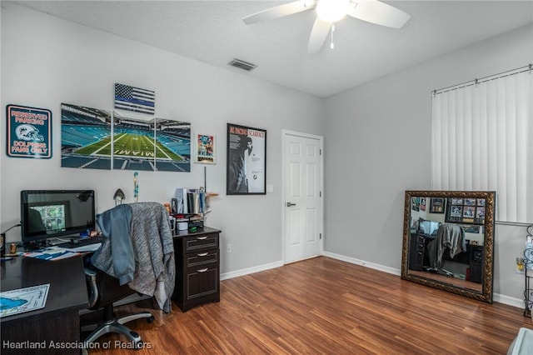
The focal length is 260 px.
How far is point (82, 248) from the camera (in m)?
2.09
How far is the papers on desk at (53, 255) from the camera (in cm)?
190.3
